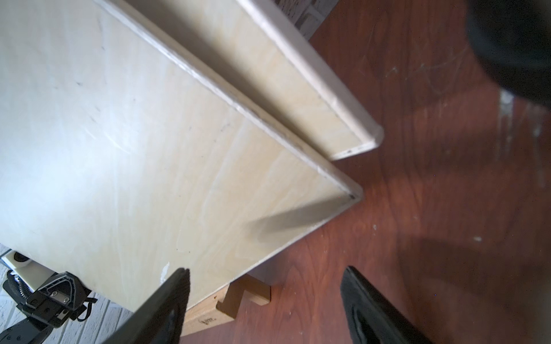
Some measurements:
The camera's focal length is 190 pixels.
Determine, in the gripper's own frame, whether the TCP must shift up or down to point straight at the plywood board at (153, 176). For pointing at the plywood board at (153, 176), the required vertical shift in the end effector's frame is up.
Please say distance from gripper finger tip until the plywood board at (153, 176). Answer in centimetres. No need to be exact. The plywood board at (153, 176) lies roughly 8 cm from the fingertips.
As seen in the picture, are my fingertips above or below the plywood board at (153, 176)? In the picture, the fingertips are below the plywood board at (153, 176).
